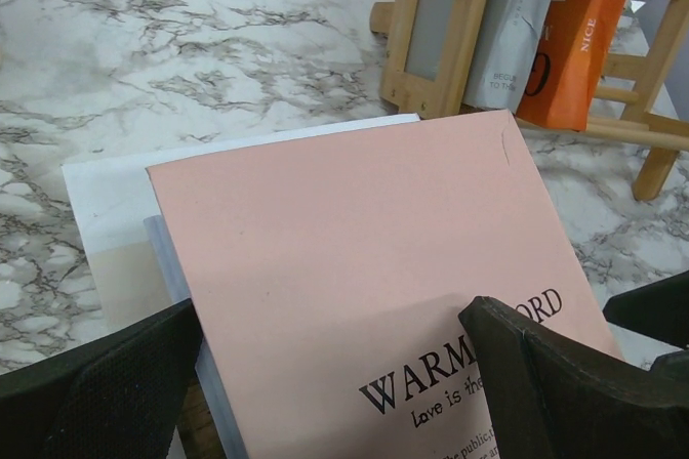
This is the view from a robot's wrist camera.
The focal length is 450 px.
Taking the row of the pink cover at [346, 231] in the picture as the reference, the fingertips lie below it.
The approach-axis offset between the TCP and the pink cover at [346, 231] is 0.012 m.
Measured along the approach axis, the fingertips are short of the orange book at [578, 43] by 0.229 m.
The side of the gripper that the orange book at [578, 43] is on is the right.
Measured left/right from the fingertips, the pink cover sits 0.004 m right.
